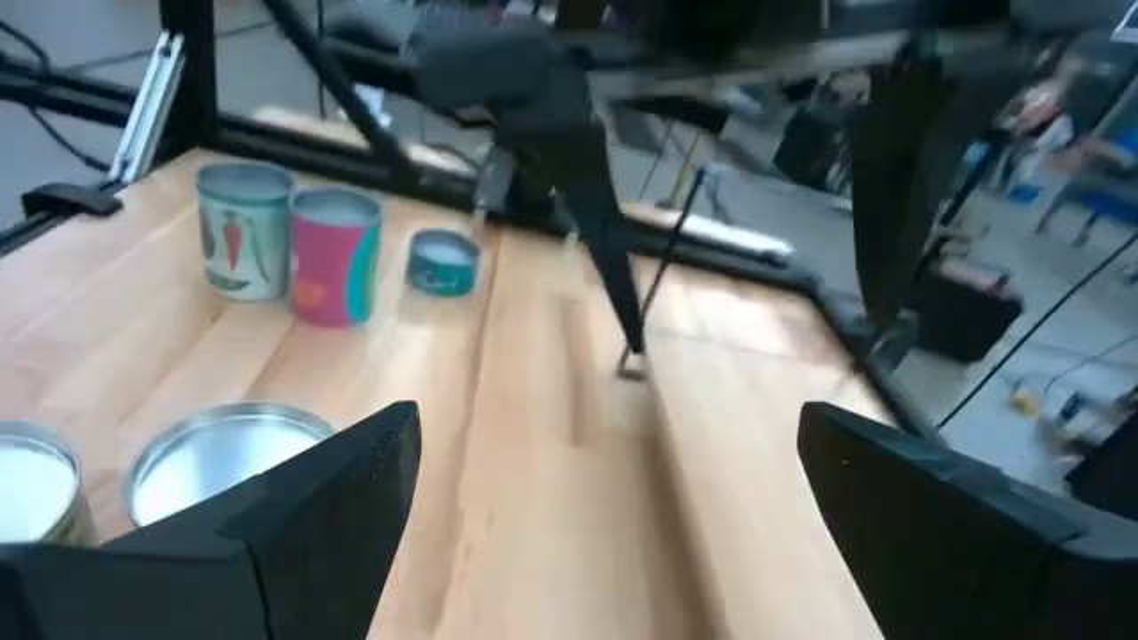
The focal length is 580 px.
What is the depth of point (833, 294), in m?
0.703
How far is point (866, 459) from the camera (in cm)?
8.6
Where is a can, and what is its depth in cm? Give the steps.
Pixel: (242, 187)
Opposite edges: (245, 162), (245, 299)
Size in pixels = 299 - 162 = 137 px
Physical size: about 10.0 cm
Depth = focal length * physical size / size in pixels = 580 * 10.0 / 137 = 42.3 cm
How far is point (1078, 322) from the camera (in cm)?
366.3
